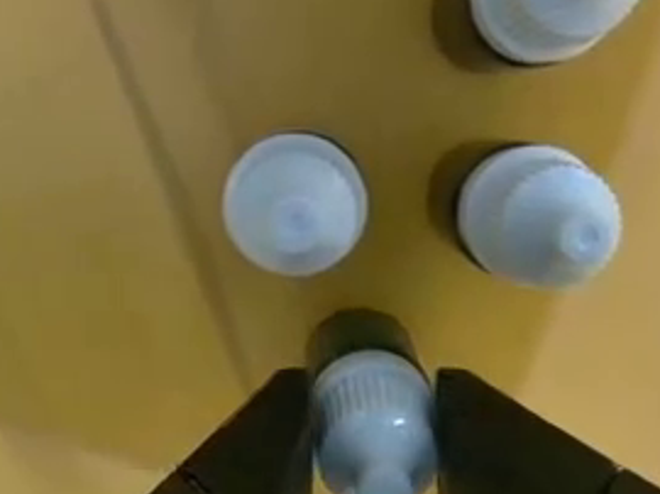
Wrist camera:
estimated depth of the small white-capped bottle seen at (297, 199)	3.6 in
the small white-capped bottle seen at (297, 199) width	0.7 in
